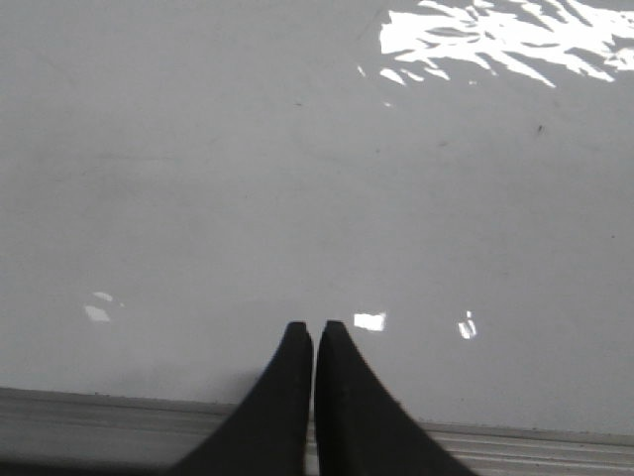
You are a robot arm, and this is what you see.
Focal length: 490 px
**Question:** What's the left-right separation from the fingertips to the ledge at column 109, row 417, in cm?
**Answer:** 6.5 centimetres left.

**Question:** How much further along its pointing direction must the tool tip go to reach the level of the ledge at column 109, row 417, in cm?
**Answer:** 2.7 centimetres.

**Question:** Going by the picture from the wrist, should the gripper shift up or shift down to point at the ledge at column 109, row 417?
**Answer:** Down.

